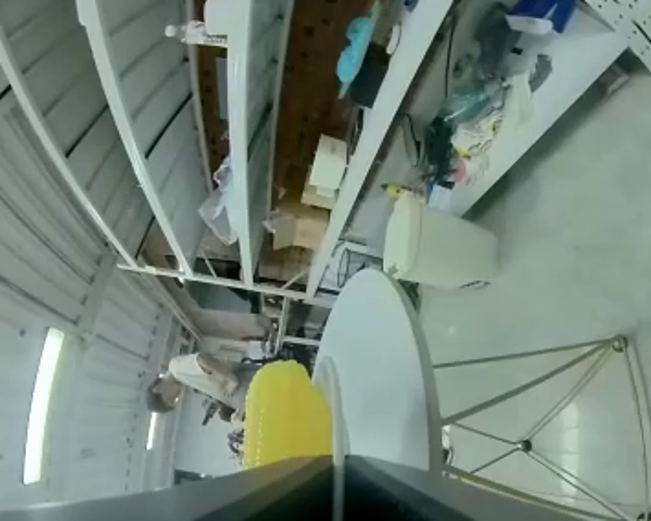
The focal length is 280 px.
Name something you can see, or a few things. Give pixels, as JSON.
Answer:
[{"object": "corn", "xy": [277, 406]}, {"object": "table", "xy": [384, 362]}, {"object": "plate", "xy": [334, 410]}]

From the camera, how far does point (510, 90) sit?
736mm

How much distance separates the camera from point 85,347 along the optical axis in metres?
1.923

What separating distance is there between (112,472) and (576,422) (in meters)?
4.612

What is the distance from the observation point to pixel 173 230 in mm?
1351

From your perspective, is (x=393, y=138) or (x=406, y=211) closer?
(x=406, y=211)

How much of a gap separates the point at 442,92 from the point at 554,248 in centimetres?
80.2

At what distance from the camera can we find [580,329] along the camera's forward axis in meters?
0.528

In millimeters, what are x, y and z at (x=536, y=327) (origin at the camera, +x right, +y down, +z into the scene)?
(618, 170, 671)

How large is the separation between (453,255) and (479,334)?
1.051ft

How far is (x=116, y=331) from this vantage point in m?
2.884

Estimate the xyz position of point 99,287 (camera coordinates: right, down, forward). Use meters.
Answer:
(-2.252, 0.161, 2.382)

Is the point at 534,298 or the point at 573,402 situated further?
the point at 534,298

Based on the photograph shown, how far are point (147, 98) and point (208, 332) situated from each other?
4791 millimetres

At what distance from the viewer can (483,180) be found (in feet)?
2.851

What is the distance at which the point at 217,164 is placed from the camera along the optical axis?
67.26 inches

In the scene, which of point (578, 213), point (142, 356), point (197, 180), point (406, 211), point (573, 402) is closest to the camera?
point (573, 402)

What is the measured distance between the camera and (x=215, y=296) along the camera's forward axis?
2.520 metres
